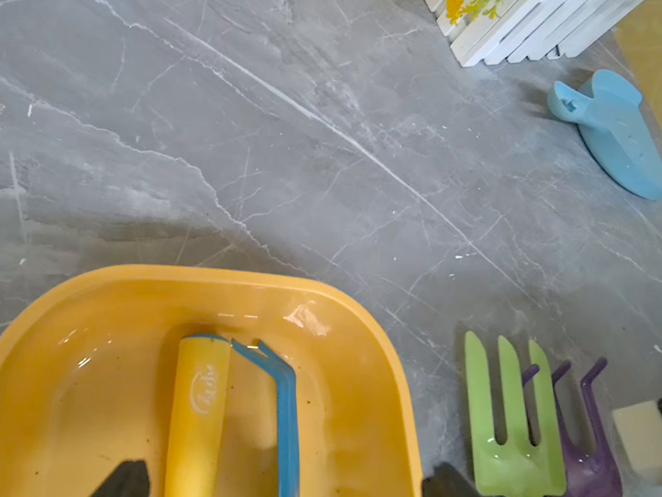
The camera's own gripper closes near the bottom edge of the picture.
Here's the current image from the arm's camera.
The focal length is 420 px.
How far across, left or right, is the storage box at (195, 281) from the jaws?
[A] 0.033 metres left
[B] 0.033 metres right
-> A
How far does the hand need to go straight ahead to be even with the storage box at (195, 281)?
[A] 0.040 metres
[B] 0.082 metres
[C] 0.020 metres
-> B
